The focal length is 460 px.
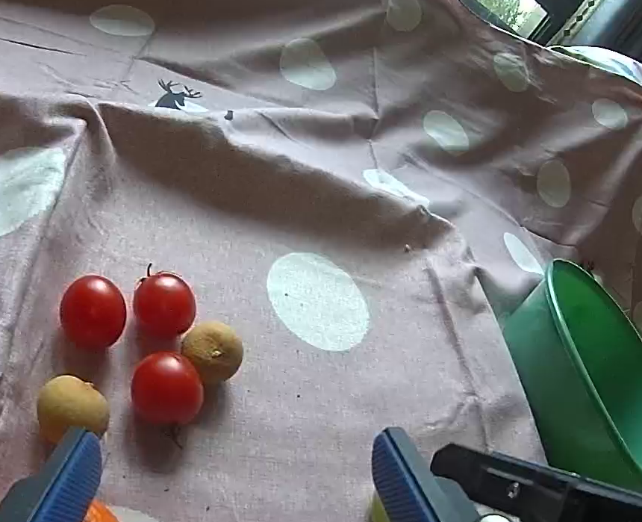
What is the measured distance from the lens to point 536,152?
1.963 feet

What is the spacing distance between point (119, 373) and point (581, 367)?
0.235 meters

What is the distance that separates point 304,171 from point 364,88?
0.237 metres

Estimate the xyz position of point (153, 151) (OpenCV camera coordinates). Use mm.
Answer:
(-94, -65, 248)

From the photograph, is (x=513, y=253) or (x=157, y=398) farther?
(x=513, y=253)

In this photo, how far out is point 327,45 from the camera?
470 mm

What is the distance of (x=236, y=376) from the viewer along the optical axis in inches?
7.83

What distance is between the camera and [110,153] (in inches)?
8.91

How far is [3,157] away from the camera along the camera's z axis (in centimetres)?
18.6

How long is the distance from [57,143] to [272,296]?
0.138 meters

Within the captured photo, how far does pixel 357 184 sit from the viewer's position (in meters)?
0.314

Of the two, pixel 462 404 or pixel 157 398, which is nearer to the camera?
pixel 157 398

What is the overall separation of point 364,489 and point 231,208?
0.570 feet

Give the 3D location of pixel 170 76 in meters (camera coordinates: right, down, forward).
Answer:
(-0.120, -0.159, 0.351)

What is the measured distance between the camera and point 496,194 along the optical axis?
55.8 centimetres

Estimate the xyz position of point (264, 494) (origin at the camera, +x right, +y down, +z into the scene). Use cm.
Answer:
(-2.0, 9.3, 16.6)

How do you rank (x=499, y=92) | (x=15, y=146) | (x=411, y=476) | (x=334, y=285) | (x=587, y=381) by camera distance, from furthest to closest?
1. (x=499, y=92)
2. (x=334, y=285)
3. (x=587, y=381)
4. (x=15, y=146)
5. (x=411, y=476)

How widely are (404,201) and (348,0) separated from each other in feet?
1.040

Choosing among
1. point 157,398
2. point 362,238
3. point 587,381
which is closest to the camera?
point 157,398

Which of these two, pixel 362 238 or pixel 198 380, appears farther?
pixel 362 238

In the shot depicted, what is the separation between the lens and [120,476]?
14.0 cm

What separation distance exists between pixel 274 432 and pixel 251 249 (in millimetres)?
111

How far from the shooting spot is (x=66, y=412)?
12.6 cm
